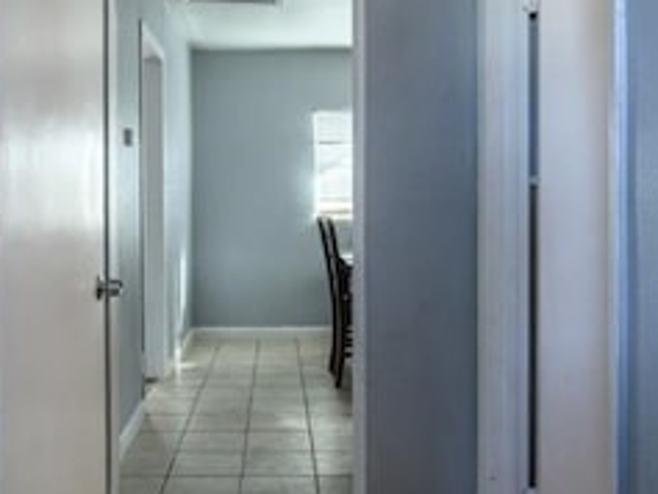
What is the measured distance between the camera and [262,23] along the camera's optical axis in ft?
19.3

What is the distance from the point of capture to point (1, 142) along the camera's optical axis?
1.65 metres

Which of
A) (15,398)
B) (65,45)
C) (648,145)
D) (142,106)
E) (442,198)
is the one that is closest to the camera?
(648,145)

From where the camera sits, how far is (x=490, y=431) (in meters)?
2.47

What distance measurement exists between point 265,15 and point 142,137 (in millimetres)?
1367

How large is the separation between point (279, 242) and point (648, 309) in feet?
19.1

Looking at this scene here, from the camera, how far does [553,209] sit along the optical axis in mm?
2342

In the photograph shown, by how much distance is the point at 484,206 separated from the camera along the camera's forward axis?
96.5 inches

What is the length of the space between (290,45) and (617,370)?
18.6 ft

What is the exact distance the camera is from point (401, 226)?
2571mm

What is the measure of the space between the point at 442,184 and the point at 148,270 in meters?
3.17

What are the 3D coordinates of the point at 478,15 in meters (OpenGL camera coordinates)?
(0.46, 0.71, -2.46)

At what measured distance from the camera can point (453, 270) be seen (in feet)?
8.41

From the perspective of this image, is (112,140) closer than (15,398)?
No

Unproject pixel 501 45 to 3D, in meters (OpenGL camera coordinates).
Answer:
(0.51, 0.60, -2.39)

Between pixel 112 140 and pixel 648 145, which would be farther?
pixel 112 140

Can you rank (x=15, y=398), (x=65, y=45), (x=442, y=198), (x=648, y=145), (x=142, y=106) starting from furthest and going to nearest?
1. (x=142, y=106)
2. (x=442, y=198)
3. (x=65, y=45)
4. (x=15, y=398)
5. (x=648, y=145)

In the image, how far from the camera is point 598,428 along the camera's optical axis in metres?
2.35

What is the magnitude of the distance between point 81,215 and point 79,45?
46 centimetres

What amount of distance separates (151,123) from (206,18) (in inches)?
38.5

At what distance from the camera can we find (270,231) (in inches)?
281

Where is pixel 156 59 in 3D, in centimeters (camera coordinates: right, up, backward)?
(-109, 119, -518)

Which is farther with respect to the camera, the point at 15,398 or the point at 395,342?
the point at 395,342
